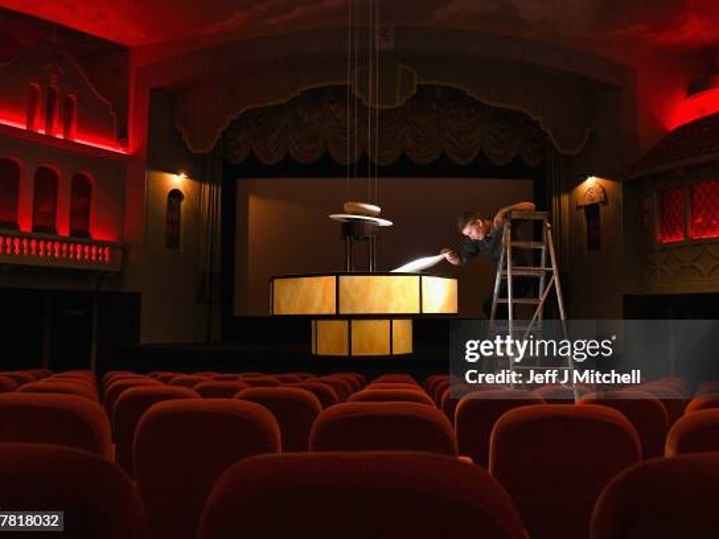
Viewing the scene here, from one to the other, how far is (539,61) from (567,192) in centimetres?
230

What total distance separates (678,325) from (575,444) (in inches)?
361

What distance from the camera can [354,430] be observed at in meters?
1.63

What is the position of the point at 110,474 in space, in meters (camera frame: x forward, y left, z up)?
(0.82, 0.31, -0.26)

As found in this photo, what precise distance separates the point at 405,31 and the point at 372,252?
217 inches

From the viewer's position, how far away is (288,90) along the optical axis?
10346 millimetres

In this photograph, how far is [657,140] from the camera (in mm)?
10189

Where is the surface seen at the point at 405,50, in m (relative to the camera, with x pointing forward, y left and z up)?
(9.93, -0.70, 3.37)

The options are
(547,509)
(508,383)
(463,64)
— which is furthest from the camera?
(463,64)

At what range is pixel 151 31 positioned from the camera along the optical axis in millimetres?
10350

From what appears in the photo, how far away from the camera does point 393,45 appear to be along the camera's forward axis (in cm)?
984

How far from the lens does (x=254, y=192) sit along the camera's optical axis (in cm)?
1212

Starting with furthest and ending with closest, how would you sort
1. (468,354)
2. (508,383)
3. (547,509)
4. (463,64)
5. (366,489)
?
1. (463,64)
2. (468,354)
3. (508,383)
4. (547,509)
5. (366,489)

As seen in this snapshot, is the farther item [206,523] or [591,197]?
[591,197]

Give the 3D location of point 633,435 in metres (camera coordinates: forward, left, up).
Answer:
(1.51, -0.65, -0.39)

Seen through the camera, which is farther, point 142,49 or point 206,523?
point 142,49

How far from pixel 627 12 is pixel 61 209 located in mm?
8941

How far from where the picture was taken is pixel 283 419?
2244 mm

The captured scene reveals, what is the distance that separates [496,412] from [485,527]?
1614mm

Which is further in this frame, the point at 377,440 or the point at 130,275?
the point at 130,275

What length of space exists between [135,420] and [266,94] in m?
8.71

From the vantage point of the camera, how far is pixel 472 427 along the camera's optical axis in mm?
2314

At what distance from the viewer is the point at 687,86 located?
10.3 metres
